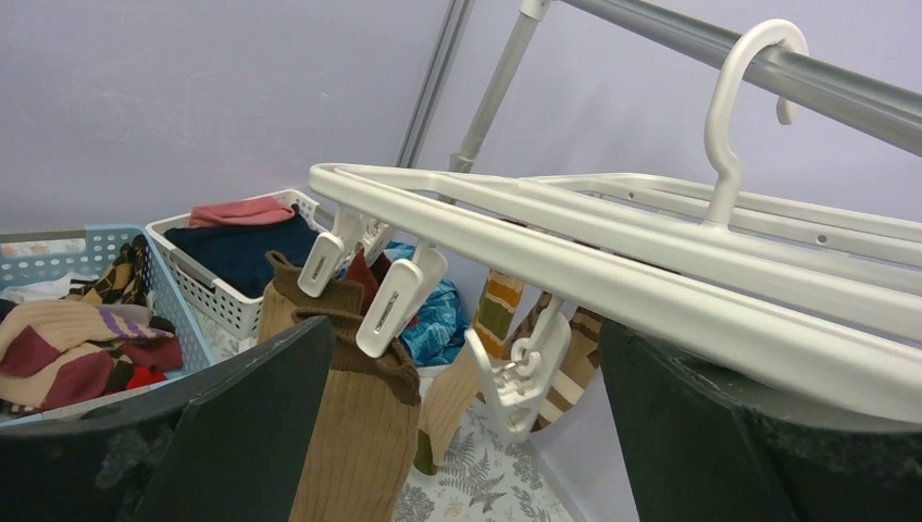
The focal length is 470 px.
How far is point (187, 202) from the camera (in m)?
0.794
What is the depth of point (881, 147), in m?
0.419
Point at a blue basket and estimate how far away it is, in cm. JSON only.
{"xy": [59, 258], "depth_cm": 59.9}
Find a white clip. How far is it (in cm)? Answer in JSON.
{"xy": [414, 276], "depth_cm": 17.6}
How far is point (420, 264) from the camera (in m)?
0.179
